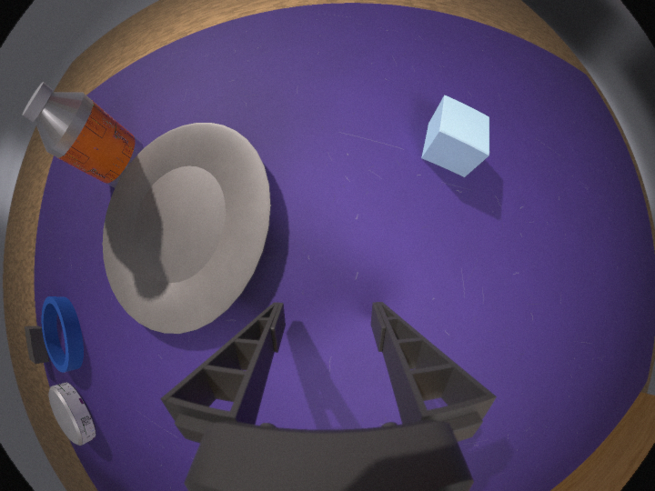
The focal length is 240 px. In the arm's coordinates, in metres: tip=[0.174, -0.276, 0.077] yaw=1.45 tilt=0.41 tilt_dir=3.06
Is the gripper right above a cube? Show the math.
Cube: pixel (457, 137)
Going straight down, the gripper lands at: (328, 312)
Gap right in the image ≈ 0.088 m
Gap up in the image ≈ 0.111 m
Image right, in the arm's axes = (cos(yaw), sin(yaw)) = (cos(1.45), sin(1.45)) = (0.121, 0.993)
Image up, in the arm's axes = (-sin(yaw), cos(yaw)) = (-0.993, 0.121)
Move = gap right * image right + gap up * image up = 0.088 * (0.121, 0.993) + 0.111 * (-0.993, 0.121) = (-0.100, 0.101) m
Goal = tip + move = (0.174, -0.276) + (-0.100, 0.101) = (0.074, -0.175) m
Distance to move = sqrt((-0.100)^2 + 0.101^2) = 0.142 m
Lined up (within 0.02 m)? 0.142 >= 0.02, so no
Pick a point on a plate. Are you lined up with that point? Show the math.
Plate: pixel (186, 227)
Going straight down, the gripper lands at: (328, 312)
Gap right in the image ≈ -0.109 m
Gap up in the image ≈ 0.060 m
Image right, in the arm's axes = (cos(yaw), sin(yaw)) = (cos(1.45), sin(1.45)) = (0.121, 0.993)
Image up, in the arm's axes = (-sin(yaw), cos(yaw)) = (-0.993, 0.121)
Move = gap right * image right + gap up * image up = -0.109 * (0.121, 0.993) + 0.060 * (-0.993, 0.121) = (-0.073, -0.101) m
Goal = tip + move = (0.174, -0.276) + (-0.073, -0.101) = (0.101, -0.377) m
Distance to move = sqrt((-0.073)^2 + (-0.101)^2) = 0.125 m
Lined up (within 0.02 m)? 0.125 >= 0.02, so no
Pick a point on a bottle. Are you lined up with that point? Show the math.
Bottle: pixel (96, 140)
Going straight down, the gripper lands at: (328, 312)
Gap right in the image ≈ -0.192 m
Gap up in the image ≈ 0.128 m
Image right, in the arm's axes = (cos(yaw), sin(yaw)) = (cos(1.45), sin(1.45)) = (0.121, 0.993)
Image up, in the arm's axes = (-sin(yaw), cos(yaw)) = (-0.993, 0.121)
Move = gap right * image right + gap up * image up = -0.192 * (0.121, 0.993) + 0.128 * (-0.993, 0.121) = (-0.150, -0.175) m
Goal = tip + move = (0.174, -0.276) + (-0.150, -0.175) = (0.024, -0.451) m
Distance to move = sqrt((-0.150)^2 + (-0.175)^2) = 0.230 m
Lined up (within 0.02 m)? 0.230 >= 0.02, so no
